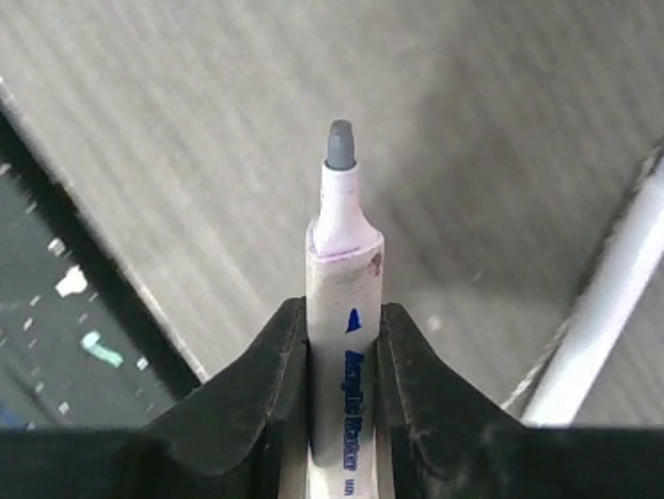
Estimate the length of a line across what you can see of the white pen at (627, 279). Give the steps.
Actual span ≈ 1.0 cm
Edges: (598, 264), (644, 289)
Apparent span = √((644 - 598)² + (289 - 264)²) = 52 px
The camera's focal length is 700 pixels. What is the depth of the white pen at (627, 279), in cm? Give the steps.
Depth = focal length × actual span / apparent span = 700 × 1.0 / 52 = 13.5 cm
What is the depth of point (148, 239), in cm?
17.7
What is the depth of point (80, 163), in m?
0.174
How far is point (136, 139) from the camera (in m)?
0.166
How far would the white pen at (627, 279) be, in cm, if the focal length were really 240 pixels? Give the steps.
Depth = focal length × actual span / apparent span = 240 × 1.0 / 52 = 4.6 cm
